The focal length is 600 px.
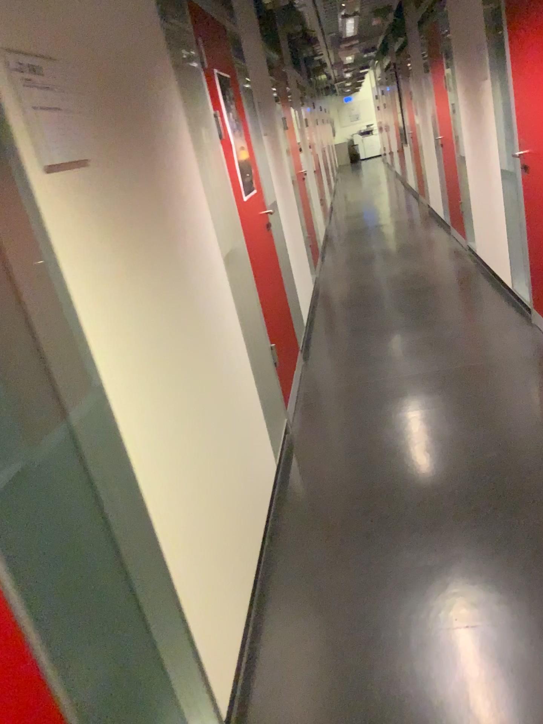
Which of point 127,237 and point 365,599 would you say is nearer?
point 127,237

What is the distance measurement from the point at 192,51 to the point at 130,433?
5.69ft

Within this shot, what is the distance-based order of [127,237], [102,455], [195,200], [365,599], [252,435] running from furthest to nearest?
1. [252,435]
2. [195,200]
3. [365,599]
4. [127,237]
5. [102,455]

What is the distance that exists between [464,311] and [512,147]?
1.16 metres

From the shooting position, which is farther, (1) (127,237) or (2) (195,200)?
(2) (195,200)

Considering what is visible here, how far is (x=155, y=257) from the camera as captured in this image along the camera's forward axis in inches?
64.4

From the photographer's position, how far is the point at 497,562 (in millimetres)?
1969

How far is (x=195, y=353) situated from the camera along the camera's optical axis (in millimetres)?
1864

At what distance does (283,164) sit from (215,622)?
3.85m

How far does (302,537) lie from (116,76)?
1711 mm

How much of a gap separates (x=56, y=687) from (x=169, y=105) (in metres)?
1.75

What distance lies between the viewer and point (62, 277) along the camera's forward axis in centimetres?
117

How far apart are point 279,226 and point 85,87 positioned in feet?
9.01

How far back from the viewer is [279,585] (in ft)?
6.93

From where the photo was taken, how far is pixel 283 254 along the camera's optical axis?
399 cm

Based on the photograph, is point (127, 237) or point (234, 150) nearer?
point (127, 237)

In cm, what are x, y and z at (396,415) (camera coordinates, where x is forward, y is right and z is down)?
(310, 65, 32)

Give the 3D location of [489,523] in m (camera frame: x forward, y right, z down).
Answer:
(2.16, 0.79, 0.61)

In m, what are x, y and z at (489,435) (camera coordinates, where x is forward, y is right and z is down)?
(2.70, 0.99, 0.37)

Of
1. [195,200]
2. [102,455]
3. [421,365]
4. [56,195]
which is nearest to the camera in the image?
[56,195]

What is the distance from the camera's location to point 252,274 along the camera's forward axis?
302 centimetres

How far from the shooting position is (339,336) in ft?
14.6

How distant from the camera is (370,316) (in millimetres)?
4691
